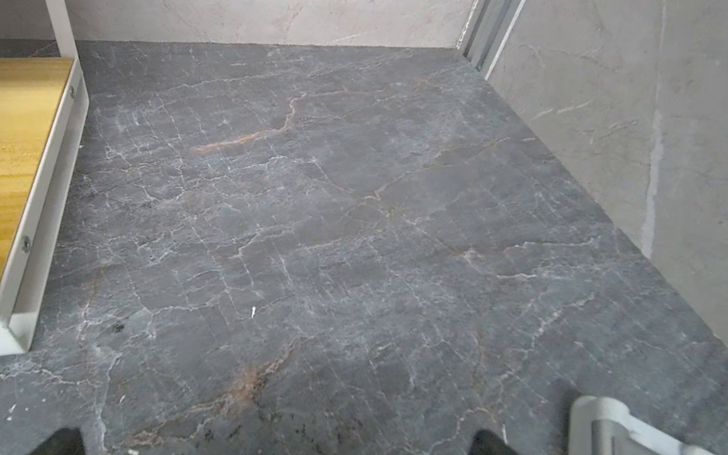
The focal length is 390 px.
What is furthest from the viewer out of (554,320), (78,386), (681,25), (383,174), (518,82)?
(518,82)

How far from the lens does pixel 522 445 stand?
197 mm

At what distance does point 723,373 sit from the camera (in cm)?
25.4

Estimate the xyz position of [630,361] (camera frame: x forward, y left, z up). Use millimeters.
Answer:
(245, -134, -65)

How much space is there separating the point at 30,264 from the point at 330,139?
21.9 cm

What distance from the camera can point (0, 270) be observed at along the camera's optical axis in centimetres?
13.7

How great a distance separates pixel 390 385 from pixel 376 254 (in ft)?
0.250

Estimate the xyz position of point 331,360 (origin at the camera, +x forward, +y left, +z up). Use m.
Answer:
(0.197, 0.018, -0.061)

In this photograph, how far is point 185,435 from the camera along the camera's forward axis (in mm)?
156

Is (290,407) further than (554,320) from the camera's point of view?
No

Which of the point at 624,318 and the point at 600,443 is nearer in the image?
the point at 600,443

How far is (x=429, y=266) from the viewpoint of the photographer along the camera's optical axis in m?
0.254

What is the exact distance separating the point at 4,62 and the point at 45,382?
8.36 inches

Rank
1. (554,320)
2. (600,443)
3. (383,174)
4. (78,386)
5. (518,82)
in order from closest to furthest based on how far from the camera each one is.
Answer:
(78,386), (600,443), (554,320), (383,174), (518,82)

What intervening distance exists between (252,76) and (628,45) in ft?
1.027

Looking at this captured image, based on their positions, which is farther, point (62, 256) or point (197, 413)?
point (62, 256)

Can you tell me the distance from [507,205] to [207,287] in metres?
0.217

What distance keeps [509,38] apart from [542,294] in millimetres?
321

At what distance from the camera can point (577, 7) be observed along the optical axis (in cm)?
40.9

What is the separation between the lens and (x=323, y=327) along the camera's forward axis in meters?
0.207

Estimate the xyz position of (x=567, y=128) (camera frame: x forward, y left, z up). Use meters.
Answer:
(0.421, -0.182, 0.087)

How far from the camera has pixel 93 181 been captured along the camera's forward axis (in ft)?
0.740

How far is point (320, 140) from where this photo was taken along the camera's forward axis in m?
0.311
